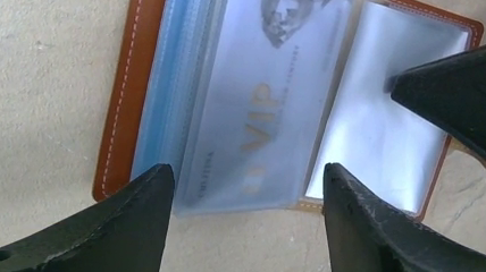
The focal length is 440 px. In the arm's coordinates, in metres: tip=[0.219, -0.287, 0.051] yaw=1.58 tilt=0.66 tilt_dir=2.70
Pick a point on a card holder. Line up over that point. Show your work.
Card holder: at (251, 90)
Spot straight below the gripper: (230, 150)
Error right in the picture ~ 0.008 m
Error up in the picture ~ 0.024 m
Picture right, in the arm's axes = (cos(yaw), sin(yaw)) = (cos(1.58), sin(1.58)) = (-0.009, 1.000)
Picture up, in the arm's axes = (-sin(yaw), cos(yaw)) = (-1.000, -0.009)
Move = error right * picture right + error up * picture up = 0.008 * (-0.009, 1.000) + 0.024 * (-1.000, -0.009) = (-0.024, 0.008) m
Goal = tip + move = (0.219, -0.287) + (-0.024, 0.008) = (0.195, -0.279) m
Length of the move = sqrt((-0.024)**2 + 0.008**2) = 0.025 m
Already lined up (within 0.02 m)? 0.025 >= 0.02, so no
